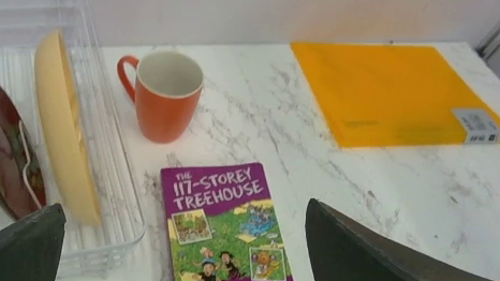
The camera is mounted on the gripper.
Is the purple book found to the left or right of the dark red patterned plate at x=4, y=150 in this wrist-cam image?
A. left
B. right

B.

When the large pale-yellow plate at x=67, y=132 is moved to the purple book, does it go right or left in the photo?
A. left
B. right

B.

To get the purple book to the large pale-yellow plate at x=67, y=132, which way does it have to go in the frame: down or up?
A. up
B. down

A.

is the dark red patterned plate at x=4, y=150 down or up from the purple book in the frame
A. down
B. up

B.

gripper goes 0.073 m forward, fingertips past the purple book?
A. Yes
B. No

B.

